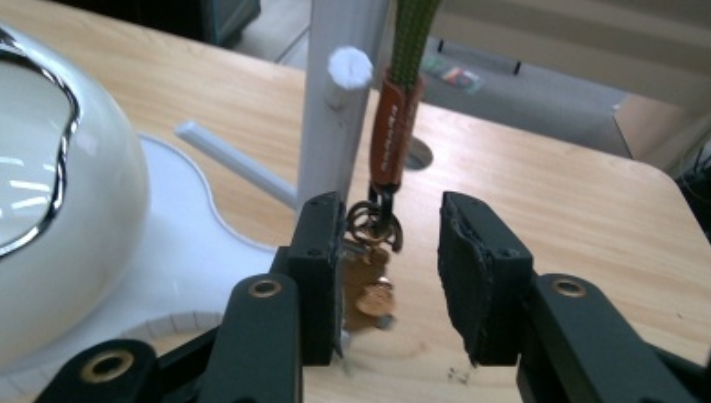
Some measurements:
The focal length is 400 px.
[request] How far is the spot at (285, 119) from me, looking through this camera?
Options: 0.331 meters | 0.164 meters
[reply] 0.331 meters
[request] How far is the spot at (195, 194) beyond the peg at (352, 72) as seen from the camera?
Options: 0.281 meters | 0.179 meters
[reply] 0.179 meters
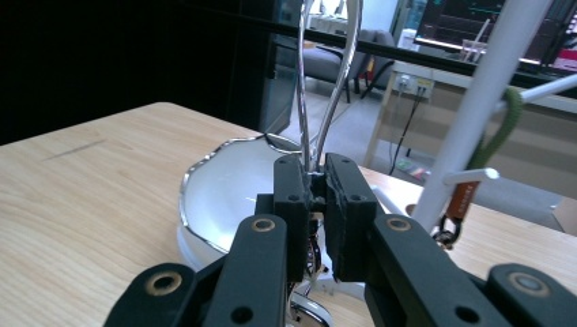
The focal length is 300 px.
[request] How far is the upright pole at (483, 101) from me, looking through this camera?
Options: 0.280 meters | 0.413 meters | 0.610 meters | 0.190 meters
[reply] 0.190 meters
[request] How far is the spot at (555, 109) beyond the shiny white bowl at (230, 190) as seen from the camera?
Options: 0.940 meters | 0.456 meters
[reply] 0.940 meters
